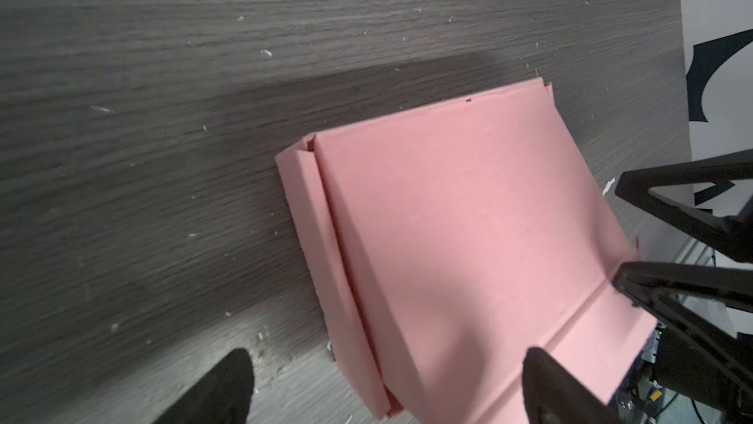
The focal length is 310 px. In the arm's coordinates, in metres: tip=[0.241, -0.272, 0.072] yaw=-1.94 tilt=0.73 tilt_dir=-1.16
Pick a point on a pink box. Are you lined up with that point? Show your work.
Pink box: pixel (465, 242)
Where the gripper would land if lowered vertically: (351, 344)
Error right in the picture: about 0.037 m
Error up in the picture: about 0.034 m
Picture right, in the arm's axes = (cos(yaw), sin(yaw)) = (cos(-1.94), sin(-1.94)) = (-0.361, -0.933)
Picture up, in the arm's axes = (-sin(yaw), cos(yaw)) = (0.933, -0.361)
Move = error right * picture right + error up * picture up = 0.037 * (-0.361, -0.933) + 0.034 * (0.933, -0.361) = (0.018, -0.047) m
Target = tip + move = (0.241, -0.272) + (0.018, -0.047) = (0.259, -0.319) m
Distance to move = sqrt(0.018^2 + (-0.047)^2) = 0.050 m
Lined up (within 0.02 m)? 0.050 >= 0.02, so no
